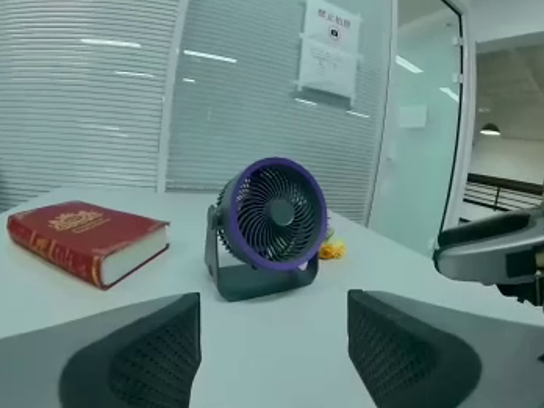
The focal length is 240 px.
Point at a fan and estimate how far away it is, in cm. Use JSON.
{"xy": [269, 214], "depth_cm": 30.9}
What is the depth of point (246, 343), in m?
0.226
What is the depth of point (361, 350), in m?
0.080
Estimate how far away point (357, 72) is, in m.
1.150
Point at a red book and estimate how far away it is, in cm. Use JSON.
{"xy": [93, 243], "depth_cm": 29.5}
